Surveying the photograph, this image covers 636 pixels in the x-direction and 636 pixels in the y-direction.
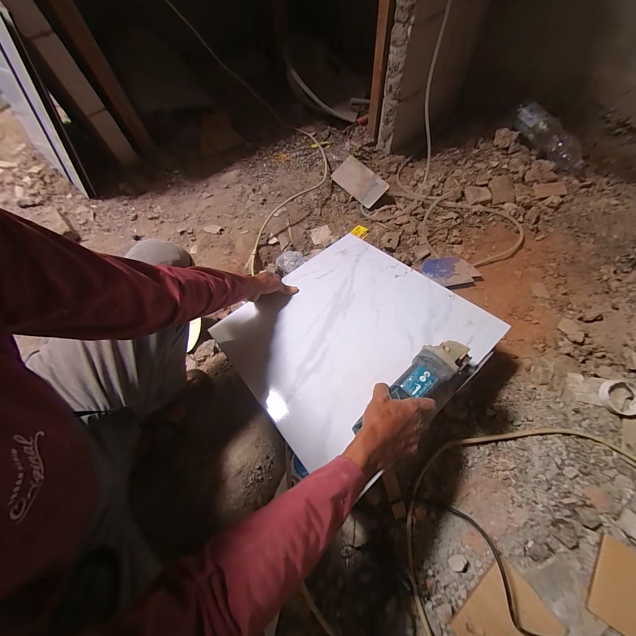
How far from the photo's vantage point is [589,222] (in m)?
0.885

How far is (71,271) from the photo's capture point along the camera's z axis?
0.889ft

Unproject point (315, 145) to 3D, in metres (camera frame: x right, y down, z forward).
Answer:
(-0.009, -0.777, 1.204)

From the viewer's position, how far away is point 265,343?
2.086 ft

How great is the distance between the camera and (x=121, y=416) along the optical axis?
16.95 inches

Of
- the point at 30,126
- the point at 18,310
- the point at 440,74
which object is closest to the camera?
the point at 18,310

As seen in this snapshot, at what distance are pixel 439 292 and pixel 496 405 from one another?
0.289 m

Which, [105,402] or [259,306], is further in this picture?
[259,306]

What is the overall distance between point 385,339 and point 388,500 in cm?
32.4

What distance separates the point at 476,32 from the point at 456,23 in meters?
0.117

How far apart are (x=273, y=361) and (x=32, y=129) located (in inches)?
83.19

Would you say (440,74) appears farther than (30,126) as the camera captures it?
No

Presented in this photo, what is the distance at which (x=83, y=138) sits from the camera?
1465 millimetres

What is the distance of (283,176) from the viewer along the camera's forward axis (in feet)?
3.719

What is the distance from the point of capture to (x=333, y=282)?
2.327ft

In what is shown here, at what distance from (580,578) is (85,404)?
89.9 cm

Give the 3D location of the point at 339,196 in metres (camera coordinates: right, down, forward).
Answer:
(0.082, -0.473, 1.040)

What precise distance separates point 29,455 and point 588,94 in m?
1.721

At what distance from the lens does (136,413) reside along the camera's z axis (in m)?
0.447

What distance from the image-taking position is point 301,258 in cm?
89.4

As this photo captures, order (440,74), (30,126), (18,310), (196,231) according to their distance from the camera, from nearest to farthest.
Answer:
(18,310) → (196,231) → (440,74) → (30,126)

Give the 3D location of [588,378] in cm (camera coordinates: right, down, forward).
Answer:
(64.3, 14.5, 63.5)

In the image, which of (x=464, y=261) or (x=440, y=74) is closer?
(x=464, y=261)
